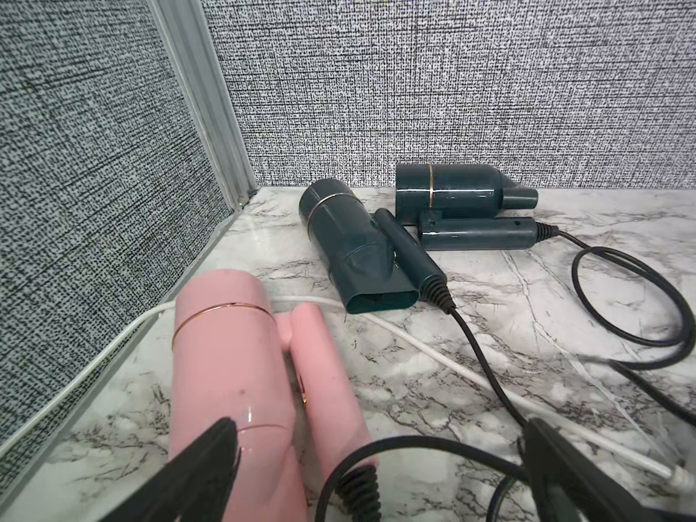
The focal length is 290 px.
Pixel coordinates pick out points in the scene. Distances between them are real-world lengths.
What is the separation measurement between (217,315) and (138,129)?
275 mm

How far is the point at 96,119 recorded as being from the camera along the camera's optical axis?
1.014 ft

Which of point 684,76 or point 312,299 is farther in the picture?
point 684,76

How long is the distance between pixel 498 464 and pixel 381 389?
81 millimetres

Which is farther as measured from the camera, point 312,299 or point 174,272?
point 174,272

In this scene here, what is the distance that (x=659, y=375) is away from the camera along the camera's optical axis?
0.187m

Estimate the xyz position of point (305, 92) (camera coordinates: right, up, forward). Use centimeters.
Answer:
(-5.8, 22.8, 43.3)

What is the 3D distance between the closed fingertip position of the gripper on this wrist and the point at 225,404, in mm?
89

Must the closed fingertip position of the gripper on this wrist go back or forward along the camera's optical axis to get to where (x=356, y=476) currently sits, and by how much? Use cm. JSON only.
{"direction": "forward", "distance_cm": 4.6}

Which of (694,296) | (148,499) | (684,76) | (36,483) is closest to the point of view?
(148,499)

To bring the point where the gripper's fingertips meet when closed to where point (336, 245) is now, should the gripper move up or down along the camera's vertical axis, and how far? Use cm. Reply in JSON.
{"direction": "up", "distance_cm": 6.4}

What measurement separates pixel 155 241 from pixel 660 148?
684 mm

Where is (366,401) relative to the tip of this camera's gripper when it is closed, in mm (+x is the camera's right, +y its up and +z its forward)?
(5, -39, 105)

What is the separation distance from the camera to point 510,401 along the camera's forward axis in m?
0.184

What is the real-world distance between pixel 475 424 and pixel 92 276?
1.160 ft

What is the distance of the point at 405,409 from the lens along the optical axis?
0.632 feet

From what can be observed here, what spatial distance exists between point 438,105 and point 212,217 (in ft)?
1.164

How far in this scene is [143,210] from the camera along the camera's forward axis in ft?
1.154

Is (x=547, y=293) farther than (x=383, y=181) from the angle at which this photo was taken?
No

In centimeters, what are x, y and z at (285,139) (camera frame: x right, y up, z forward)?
(-9.5, 17.8, 47.5)

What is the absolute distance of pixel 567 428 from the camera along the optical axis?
0.171m

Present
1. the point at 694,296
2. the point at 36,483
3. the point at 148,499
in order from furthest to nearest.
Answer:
the point at 694,296
the point at 36,483
the point at 148,499

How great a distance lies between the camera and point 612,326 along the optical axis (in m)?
0.215

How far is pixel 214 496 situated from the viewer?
0.085m

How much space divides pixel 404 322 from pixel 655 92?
45.1cm

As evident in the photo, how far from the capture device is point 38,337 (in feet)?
0.828

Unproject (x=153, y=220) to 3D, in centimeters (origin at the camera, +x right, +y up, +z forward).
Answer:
(-22.3, 4.4, 36.1)
